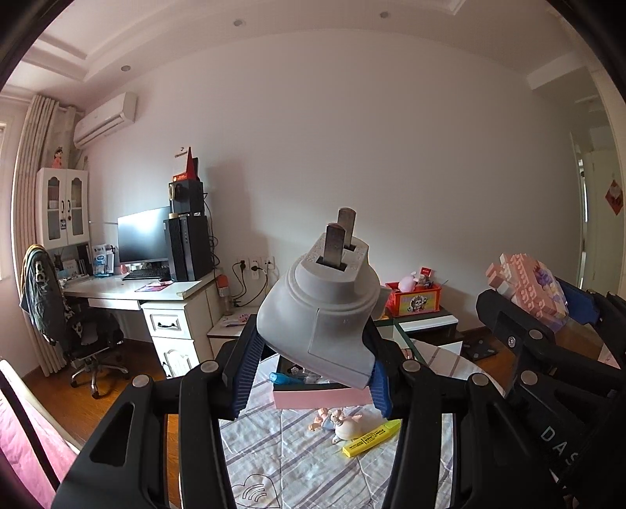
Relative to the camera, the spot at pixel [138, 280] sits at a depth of 4 ft.
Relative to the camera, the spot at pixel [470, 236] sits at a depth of 5 ft.
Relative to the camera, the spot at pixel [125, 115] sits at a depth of 4 ft.
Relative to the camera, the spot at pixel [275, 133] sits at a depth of 5 ft.
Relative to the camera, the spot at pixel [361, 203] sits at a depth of 5 ft.
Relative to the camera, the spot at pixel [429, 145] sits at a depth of 5 ft.
